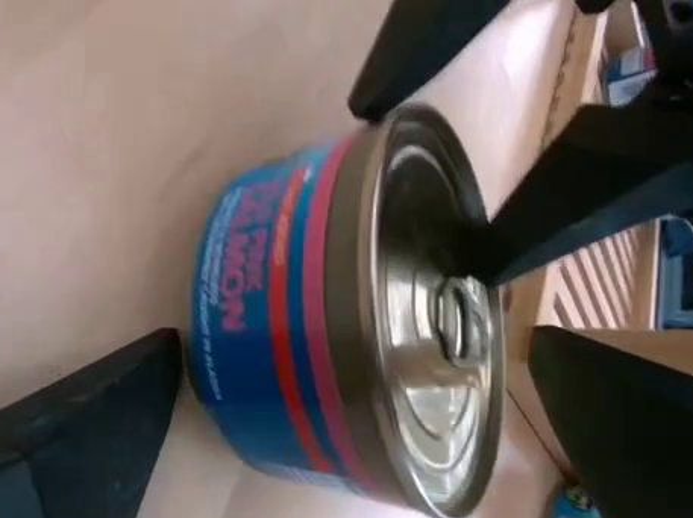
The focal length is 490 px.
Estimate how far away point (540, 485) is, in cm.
26.5
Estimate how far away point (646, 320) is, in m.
0.436
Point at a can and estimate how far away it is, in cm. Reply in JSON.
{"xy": [349, 373], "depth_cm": 8.3}
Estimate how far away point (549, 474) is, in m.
0.277
